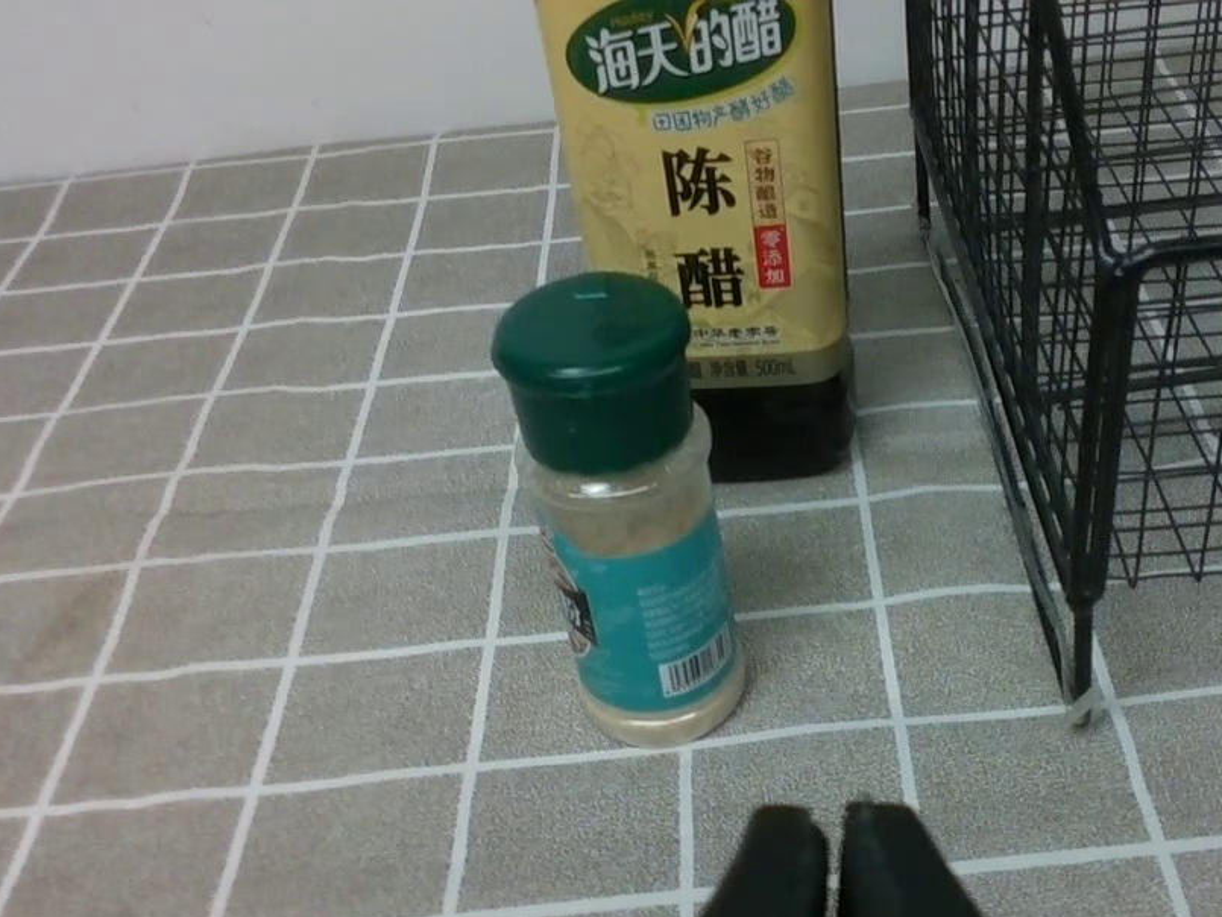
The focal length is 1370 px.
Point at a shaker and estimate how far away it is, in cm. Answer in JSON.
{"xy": [623, 518], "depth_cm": 25.5}
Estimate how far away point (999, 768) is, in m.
0.290
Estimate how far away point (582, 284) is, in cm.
25.6
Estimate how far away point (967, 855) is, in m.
0.274
